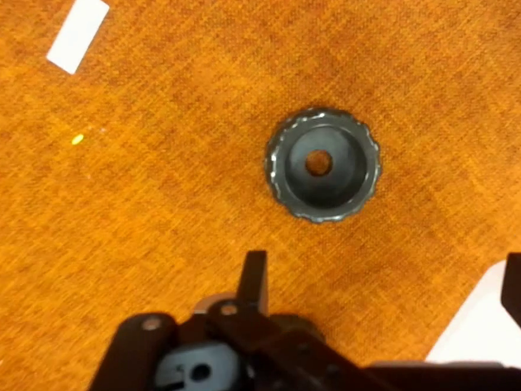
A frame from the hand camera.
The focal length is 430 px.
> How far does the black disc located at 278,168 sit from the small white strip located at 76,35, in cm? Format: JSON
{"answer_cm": 11.7}
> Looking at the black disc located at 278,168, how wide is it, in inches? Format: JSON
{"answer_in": 2.5}
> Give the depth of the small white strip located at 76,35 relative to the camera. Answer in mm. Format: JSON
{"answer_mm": 211}
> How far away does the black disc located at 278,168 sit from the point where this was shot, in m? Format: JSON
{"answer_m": 0.232}
